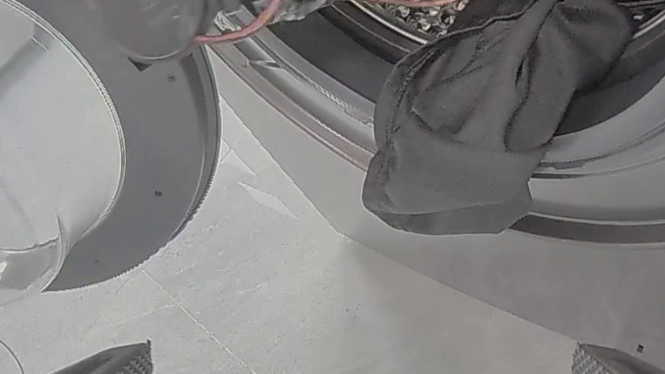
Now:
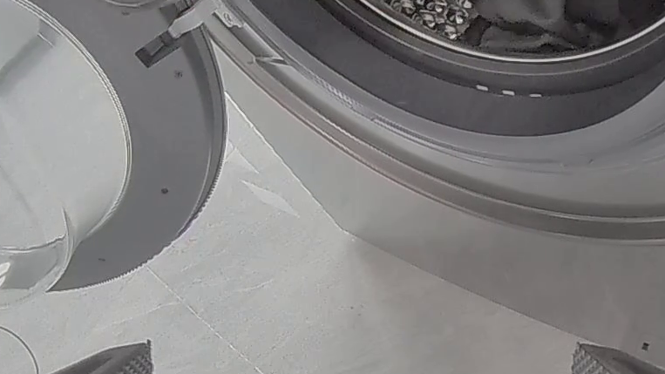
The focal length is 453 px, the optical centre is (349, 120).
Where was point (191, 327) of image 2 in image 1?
[187, 330]
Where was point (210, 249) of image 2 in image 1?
[206, 252]
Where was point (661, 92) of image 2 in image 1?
[653, 97]
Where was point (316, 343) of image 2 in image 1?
[312, 346]
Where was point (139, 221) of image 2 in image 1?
[133, 223]
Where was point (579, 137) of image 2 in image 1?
[572, 141]
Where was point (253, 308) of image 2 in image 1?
[249, 310]
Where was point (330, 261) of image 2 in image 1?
[326, 264]
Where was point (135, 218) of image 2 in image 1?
[129, 220]
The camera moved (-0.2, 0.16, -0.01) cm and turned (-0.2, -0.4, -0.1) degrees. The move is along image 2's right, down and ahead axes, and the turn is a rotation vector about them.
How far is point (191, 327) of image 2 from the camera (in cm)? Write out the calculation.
Match in image 1: (187, 330)
Lens distortion: too large to triangulate
Depth by eye ~ 68.0 cm
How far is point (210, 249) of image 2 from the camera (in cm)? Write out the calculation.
Match in image 1: (206, 252)
Lens distortion: too large to triangulate
Depth by eye ~ 78.5 cm
